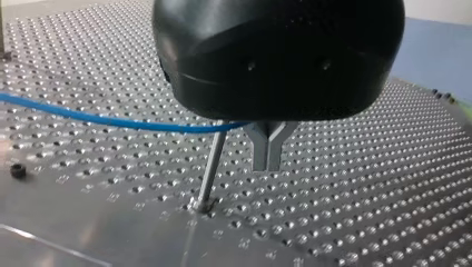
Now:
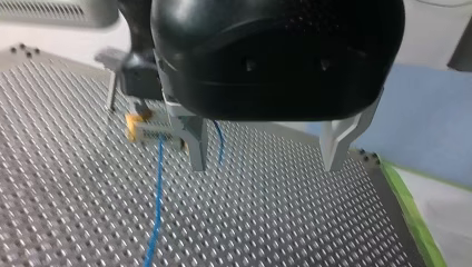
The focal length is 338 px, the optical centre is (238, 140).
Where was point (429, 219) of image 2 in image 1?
out of view
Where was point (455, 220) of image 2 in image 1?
out of view
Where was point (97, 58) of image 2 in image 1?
out of view
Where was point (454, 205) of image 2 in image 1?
out of view
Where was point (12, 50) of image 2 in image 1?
out of view
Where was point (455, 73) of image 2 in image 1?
out of view
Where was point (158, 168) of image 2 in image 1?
hidden
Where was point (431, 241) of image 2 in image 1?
out of view
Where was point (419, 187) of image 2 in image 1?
out of view
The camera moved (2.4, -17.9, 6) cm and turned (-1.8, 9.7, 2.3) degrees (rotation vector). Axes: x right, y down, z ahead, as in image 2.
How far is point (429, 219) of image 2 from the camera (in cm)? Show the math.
Match in image 1: out of view, so can't triangulate
Estimated depth ≈ 62.1 cm
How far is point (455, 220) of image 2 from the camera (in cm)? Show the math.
Match in image 1: out of view, so can't triangulate
Estimated depth ≈ 64.9 cm
